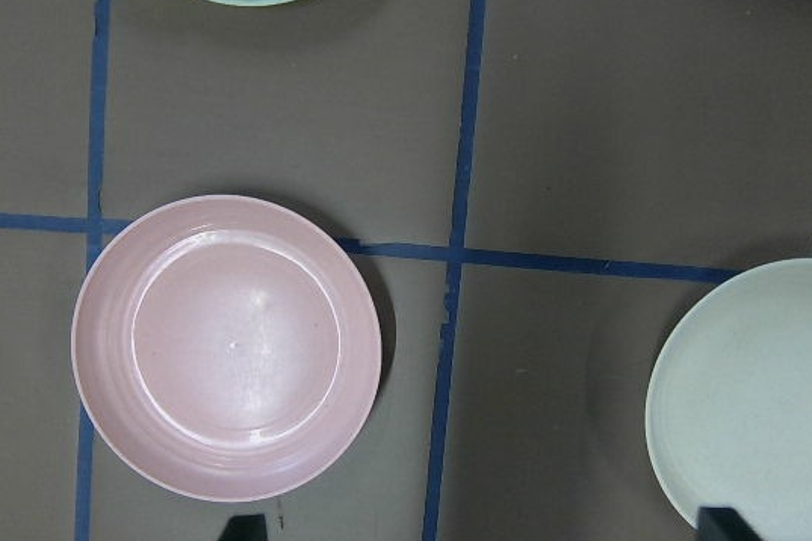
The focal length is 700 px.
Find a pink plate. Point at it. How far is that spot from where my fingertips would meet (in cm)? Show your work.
Where the fingertips would meet: pixel (477, 526), depth ≈ 16.0 cm
Pink plate: pixel (229, 340), depth ≈ 47.8 cm
Forward = object depth − fingertip depth = 47.8 − 16.0 = 31.8 cm
Right of the fingertips ≈ -14.4 cm
Down from the fingertips ≈ -1.2 cm
Straight-line distance = √(forward² + right² + down²) = √(31.8² + (-14.4)² + (-1.2)²) = 34.9 cm
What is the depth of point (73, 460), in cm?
49.0
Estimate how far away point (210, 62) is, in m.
0.460
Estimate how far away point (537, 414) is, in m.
0.483
